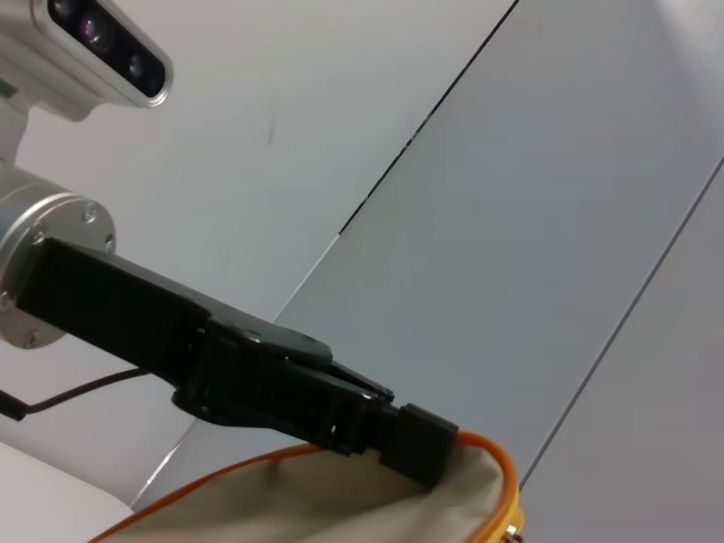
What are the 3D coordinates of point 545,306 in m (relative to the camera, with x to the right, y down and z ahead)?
(0.172, 0.032, 0.669)

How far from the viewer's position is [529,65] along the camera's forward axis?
2.923ft

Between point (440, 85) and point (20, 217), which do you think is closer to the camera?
point (20, 217)

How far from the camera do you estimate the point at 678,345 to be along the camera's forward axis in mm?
570

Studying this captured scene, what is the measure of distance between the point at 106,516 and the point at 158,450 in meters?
0.110

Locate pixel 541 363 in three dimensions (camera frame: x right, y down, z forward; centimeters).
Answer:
(15.8, 8.3, 63.3)

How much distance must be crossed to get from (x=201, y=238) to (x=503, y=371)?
37.2 cm

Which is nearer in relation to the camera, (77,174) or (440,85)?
(77,174)

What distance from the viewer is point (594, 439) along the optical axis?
1.829 ft

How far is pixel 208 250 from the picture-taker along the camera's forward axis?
797 millimetres

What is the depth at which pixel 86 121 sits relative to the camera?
0.681 m

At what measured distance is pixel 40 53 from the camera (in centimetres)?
22.9

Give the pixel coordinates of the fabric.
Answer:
(473, 488)

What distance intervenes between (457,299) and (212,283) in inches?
11.48

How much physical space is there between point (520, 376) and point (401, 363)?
5.45 inches

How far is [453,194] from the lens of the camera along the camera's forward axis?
0.822 meters

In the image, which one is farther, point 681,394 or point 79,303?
point 681,394

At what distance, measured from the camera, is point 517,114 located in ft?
2.782
